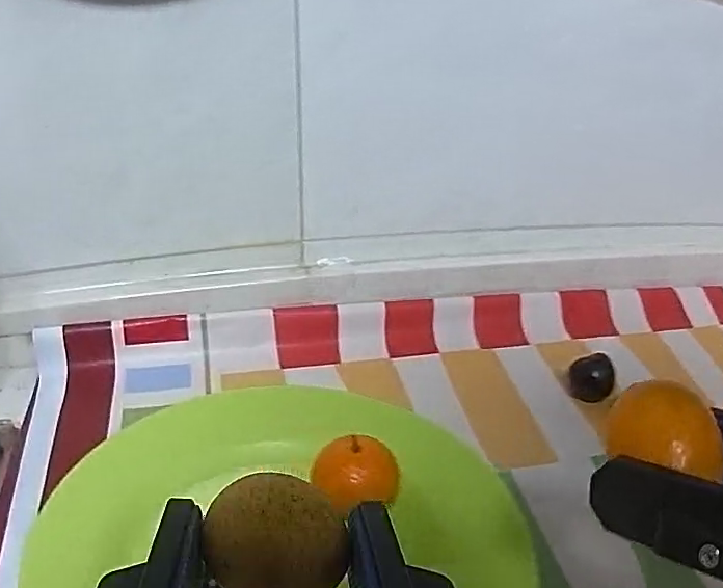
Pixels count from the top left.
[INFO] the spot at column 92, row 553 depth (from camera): 24.6 cm
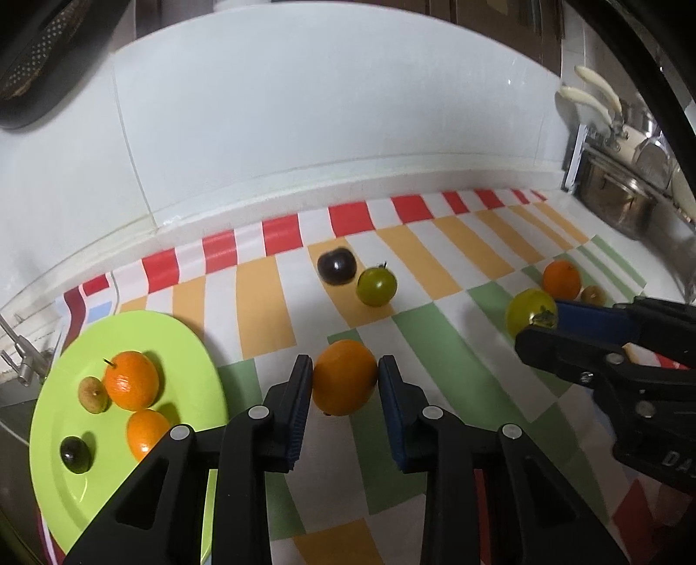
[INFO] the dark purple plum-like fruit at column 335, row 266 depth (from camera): 20.1 cm
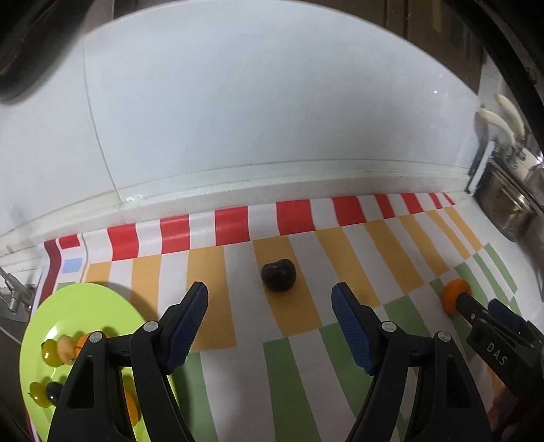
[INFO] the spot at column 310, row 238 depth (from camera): 23.1 cm
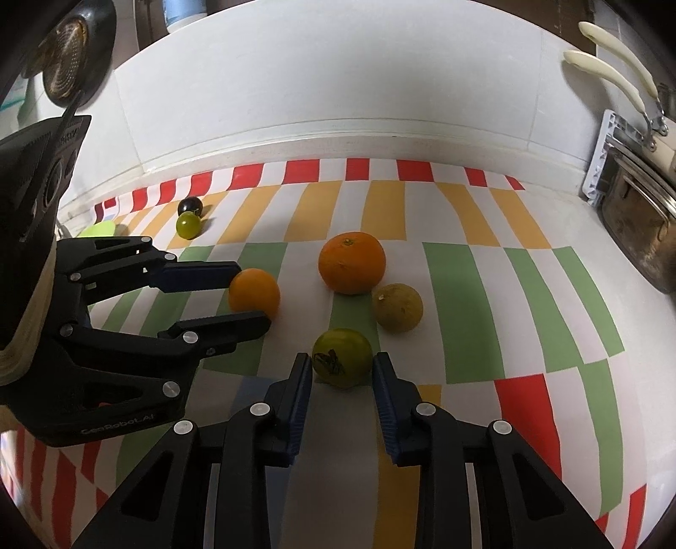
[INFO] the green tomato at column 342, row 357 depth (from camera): 11.2 cm
